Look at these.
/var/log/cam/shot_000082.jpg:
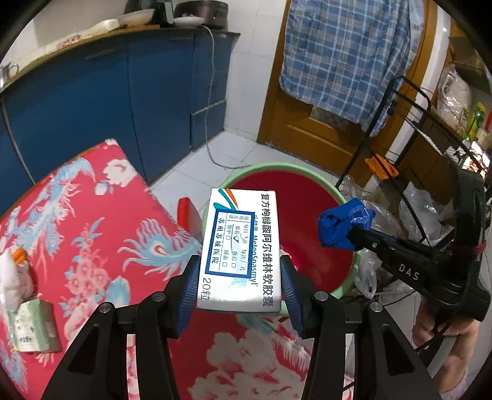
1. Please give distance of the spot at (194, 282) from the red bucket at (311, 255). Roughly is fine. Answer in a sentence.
distance from the spot at (194, 282) to the red bucket at (311, 255) is roughly 37cm
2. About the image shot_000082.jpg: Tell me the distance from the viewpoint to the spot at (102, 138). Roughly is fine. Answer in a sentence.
By my estimate, the spot at (102, 138) is 52cm from the camera.
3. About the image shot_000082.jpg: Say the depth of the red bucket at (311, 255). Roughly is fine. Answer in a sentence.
From the lens, the red bucket at (311, 255) is about 41cm away.
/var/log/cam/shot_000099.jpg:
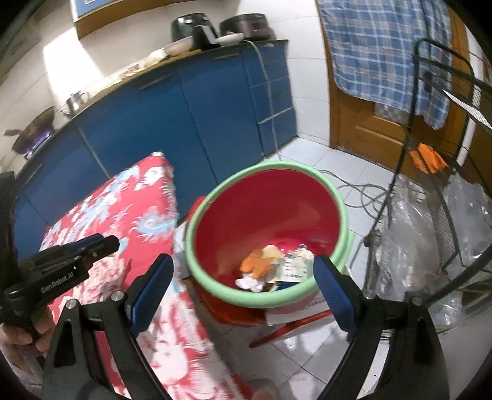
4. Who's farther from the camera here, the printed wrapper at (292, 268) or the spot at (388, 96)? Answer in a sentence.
Between the printed wrapper at (292, 268) and the spot at (388, 96), the object deeper in the scene is the spot at (388, 96).
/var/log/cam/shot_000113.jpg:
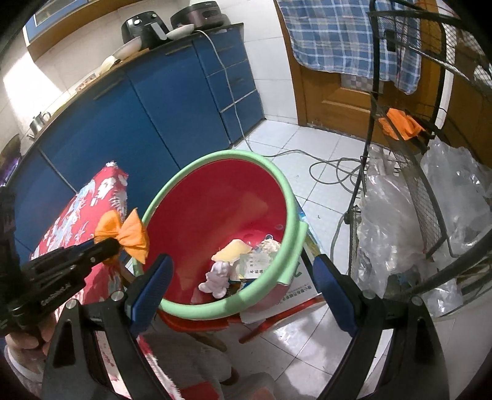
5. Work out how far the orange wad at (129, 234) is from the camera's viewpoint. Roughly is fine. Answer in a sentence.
Seen from the camera, the orange wad at (129, 234) lies at a depth of 17cm.
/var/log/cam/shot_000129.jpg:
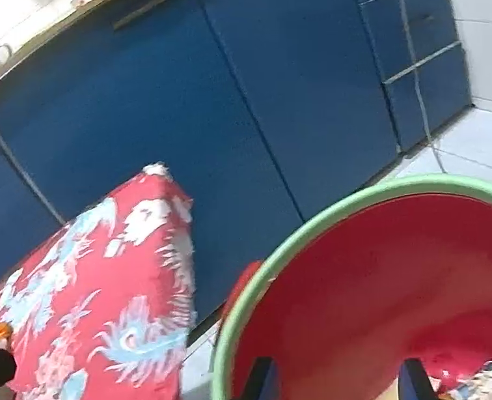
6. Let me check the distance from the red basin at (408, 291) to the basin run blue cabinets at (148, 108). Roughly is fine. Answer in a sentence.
Between the red basin at (408, 291) and the basin run blue cabinets at (148, 108), the distance is 62cm.
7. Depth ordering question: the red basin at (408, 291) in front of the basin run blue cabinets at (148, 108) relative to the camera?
yes
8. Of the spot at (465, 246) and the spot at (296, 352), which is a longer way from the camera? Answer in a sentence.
Between the spot at (465, 246) and the spot at (296, 352), the more distant from the lens is the spot at (296, 352).
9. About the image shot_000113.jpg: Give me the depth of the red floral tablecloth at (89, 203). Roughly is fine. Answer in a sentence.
The z-distance from the camera to the red floral tablecloth at (89, 203) is 32cm.
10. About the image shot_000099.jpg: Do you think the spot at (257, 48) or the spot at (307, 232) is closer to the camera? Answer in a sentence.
Measured from the camera, the closer of the spot at (257, 48) and the spot at (307, 232) is the spot at (307, 232).
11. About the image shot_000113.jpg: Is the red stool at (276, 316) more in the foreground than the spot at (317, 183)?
yes
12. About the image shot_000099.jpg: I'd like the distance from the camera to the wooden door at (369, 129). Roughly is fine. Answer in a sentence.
The camera is separated from the wooden door at (369, 129) by 91cm.
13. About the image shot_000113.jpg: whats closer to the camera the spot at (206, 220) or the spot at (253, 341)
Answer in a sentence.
Between the spot at (206, 220) and the spot at (253, 341), the lens is nearest to the spot at (206, 220).
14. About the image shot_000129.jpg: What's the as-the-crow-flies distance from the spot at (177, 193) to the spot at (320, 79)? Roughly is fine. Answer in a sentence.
The spot at (320, 79) lies at a distance from the spot at (177, 193) of about 61cm.
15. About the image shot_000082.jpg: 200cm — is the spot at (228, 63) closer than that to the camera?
yes
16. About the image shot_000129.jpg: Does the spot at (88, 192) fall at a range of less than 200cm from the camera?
yes
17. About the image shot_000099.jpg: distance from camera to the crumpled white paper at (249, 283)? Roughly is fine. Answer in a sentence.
Seen from the camera, the crumpled white paper at (249, 283) lies at a depth of 37cm.
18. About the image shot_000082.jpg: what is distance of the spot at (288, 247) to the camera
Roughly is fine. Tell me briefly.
The camera is separated from the spot at (288, 247) by 47cm.
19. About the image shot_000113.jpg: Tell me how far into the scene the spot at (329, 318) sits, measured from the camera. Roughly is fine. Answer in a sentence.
The estimated depth of the spot at (329, 318) from the camera is 51cm.
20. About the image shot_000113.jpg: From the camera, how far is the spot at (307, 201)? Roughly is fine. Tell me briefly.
The camera is separated from the spot at (307, 201) by 83cm.
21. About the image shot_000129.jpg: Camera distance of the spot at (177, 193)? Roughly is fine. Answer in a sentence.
The spot at (177, 193) has a depth from the camera of 47cm.
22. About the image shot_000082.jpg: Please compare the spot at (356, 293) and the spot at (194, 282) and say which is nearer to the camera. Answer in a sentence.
Of the spot at (356, 293) and the spot at (194, 282), the lower depth value goes to the spot at (194, 282).
